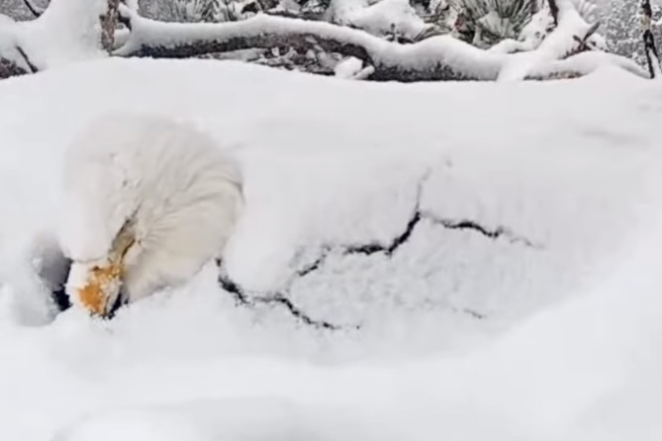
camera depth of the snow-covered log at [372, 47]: 2.33 m
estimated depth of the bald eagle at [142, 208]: 1.46 m
